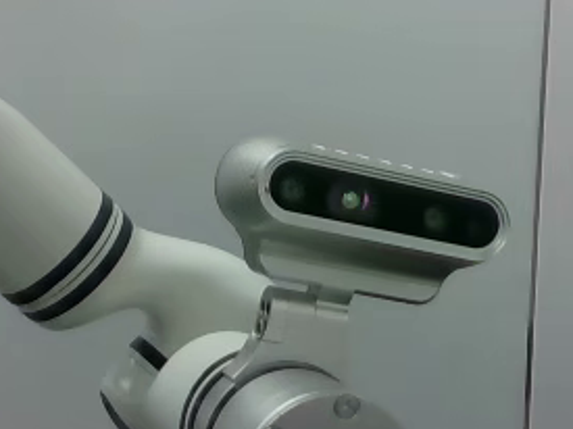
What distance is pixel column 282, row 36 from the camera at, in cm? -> ~70.2 cm
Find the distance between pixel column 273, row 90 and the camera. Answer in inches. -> ~27.8 in
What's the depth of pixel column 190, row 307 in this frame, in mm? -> ~475 mm
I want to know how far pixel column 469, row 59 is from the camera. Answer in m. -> ~0.699 m
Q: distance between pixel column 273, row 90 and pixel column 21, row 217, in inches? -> ~11.4 in
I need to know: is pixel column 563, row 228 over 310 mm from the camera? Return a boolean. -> true
